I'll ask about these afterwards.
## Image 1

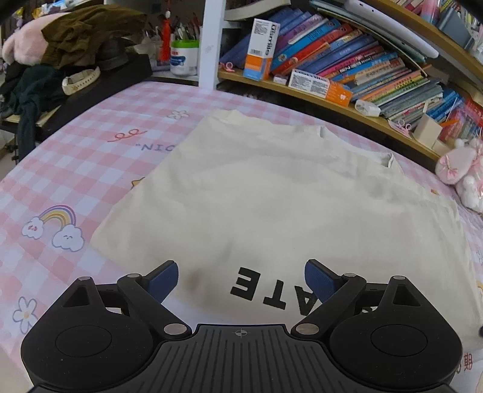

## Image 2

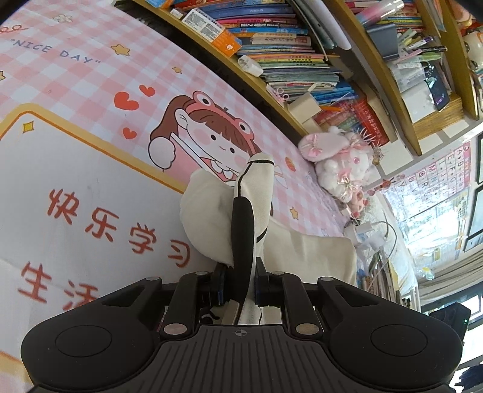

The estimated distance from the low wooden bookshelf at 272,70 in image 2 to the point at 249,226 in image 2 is 50.8 cm.
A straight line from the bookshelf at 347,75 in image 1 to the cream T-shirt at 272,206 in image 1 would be 41.6 cm long.
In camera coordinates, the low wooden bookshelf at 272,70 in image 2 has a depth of 48.6 cm.
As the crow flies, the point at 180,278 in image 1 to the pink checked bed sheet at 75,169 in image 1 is 21.6 cm.
